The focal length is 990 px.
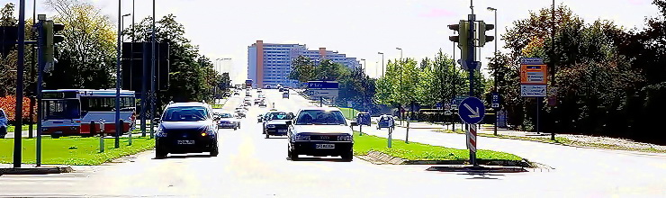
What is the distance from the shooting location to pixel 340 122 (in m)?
29.1

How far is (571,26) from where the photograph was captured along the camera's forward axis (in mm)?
77125

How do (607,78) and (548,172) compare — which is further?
(607,78)

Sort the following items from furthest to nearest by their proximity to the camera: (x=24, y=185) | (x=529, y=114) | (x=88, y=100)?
1. (x=529, y=114)
2. (x=88, y=100)
3. (x=24, y=185)

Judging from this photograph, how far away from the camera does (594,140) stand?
54.6 metres

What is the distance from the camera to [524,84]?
59.5 metres

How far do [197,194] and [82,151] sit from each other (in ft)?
64.6

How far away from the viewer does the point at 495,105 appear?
210 feet

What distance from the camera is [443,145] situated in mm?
44156

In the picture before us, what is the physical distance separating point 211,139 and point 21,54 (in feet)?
27.0

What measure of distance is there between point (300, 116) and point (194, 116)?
3.32 m

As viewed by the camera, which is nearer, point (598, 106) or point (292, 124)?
point (292, 124)

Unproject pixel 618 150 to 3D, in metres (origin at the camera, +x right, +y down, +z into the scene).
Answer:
(12.31, 2.23, 42.66)

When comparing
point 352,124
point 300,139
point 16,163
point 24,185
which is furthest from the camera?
point 352,124

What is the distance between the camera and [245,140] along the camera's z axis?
157 ft

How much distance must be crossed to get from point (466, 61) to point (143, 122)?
3366 centimetres

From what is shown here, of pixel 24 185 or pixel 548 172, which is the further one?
pixel 548 172

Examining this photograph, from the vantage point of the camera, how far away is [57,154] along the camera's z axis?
32.2m

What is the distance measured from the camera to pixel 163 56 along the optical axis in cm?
5284

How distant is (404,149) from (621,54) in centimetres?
2973

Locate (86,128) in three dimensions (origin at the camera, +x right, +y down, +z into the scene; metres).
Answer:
(-13.90, 1.65, 55.91)

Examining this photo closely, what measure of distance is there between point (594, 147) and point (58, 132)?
28491mm

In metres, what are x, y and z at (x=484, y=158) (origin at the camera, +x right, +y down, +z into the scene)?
(3.91, 1.54, 25.55)
